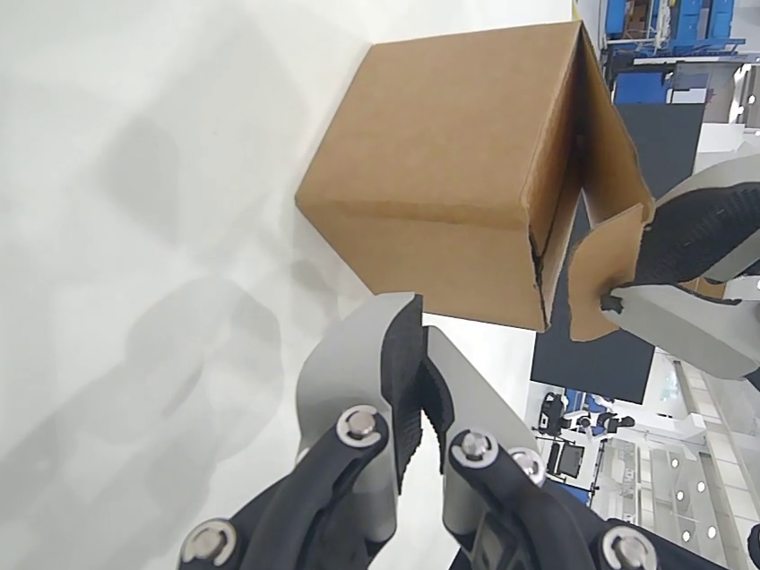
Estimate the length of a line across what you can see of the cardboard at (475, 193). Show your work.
Actual size ≈ 10.9 cm
Edge pixels: (454, 316), (504, 30)
Size in pixels = √((504 − 454)² + (316 − 30)²) = 290 px
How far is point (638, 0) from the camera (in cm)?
576.5
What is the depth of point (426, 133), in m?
0.143
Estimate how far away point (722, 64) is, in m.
6.042
